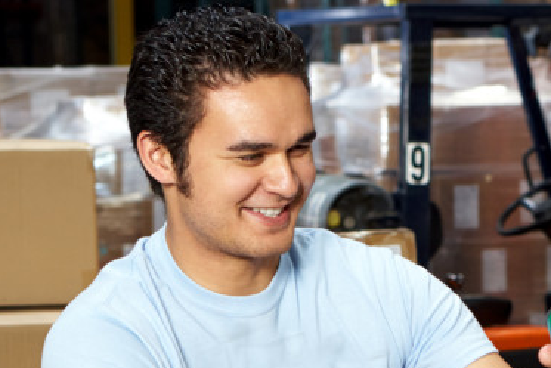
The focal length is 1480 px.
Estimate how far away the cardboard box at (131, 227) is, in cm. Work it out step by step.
Endpoints: (104, 196), (104, 264)
Actual span ~ 25.0 cm
Span in pixels = 264 - 196 = 68 px
Distance = focal length * actual span / span in pixels = 1480 * 25.0 / 68 = 544.1 cm
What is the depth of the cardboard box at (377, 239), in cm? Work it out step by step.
Endpoints: (338, 233), (417, 260)
Actual span ~ 22.1 cm
Span in pixels = sqrt((417 - 338)**2 + (260 - 233)**2) = 83 px
Distance = focal length * actual span / span in pixels = 1480 * 22.1 / 83 = 394.1 cm
